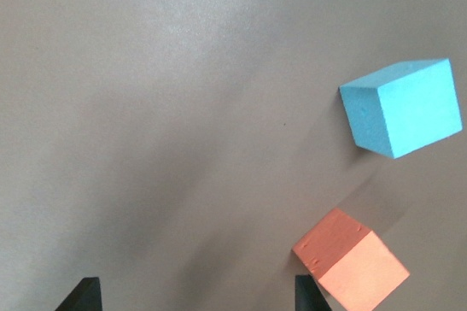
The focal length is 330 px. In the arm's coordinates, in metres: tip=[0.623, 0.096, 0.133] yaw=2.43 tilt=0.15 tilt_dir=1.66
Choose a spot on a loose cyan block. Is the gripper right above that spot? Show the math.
Loose cyan block: pixel (403, 107)
Going straight down, the gripper lands at: (189, 191)
Error right in the picture: about 0.160 m
Error up in the picture: about 0.076 m
Picture right, in the arm's axes = (cos(yaw), sin(yaw)) = (cos(2.43), sin(2.43)) = (-0.757, 0.653)
Picture up, in the arm's axes = (-sin(yaw), cos(yaw)) = (-0.653, -0.757)
Move = error right * picture right + error up * picture up = 0.160 * (-0.757, 0.653) + 0.076 * (-0.653, -0.757) = (-0.171, 0.047) m
Target = tip + move = (0.623, 0.096) + (-0.171, 0.047) = (0.452, 0.143) m
Distance to move = sqrt((-0.171)^2 + 0.047^2) = 0.177 m
Lined up (within 0.02 m)? 0.177 >= 0.02, so no
